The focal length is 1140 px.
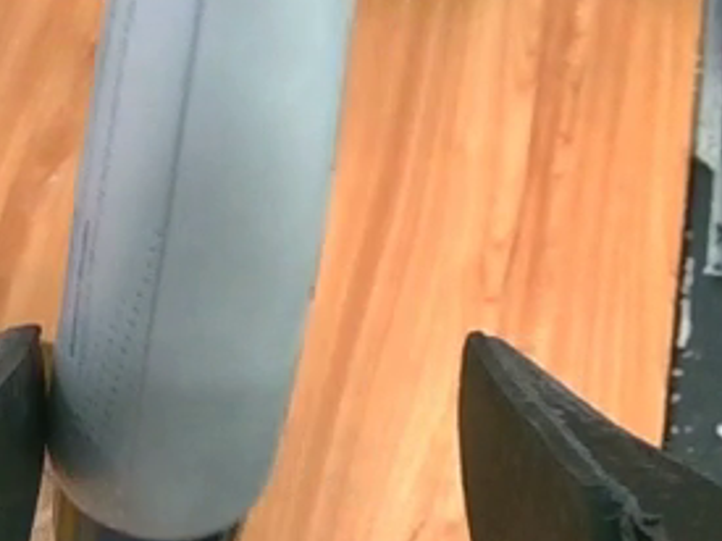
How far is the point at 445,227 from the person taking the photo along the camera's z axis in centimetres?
47.2

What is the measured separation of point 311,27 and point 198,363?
0.04 meters

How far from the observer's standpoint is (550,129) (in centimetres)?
49.7

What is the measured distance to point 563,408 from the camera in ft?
0.39

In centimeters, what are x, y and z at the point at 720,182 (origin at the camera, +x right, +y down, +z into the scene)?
(15.2, -3.8, 49.8)

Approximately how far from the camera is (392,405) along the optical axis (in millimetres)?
440

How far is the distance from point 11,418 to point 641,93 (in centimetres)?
43.1

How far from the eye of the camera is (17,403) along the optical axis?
12.5 cm

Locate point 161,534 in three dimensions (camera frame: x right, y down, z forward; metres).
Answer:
(-0.025, 0.032, 0.138)

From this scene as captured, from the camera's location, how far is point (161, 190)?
106mm

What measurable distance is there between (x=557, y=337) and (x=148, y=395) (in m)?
0.35

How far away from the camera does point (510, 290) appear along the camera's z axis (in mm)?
465

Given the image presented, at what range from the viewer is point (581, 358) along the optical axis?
459mm

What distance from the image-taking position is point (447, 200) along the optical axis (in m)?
0.48

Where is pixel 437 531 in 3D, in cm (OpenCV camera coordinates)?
(2.7, 9.5, 42.5)

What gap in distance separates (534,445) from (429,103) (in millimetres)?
391
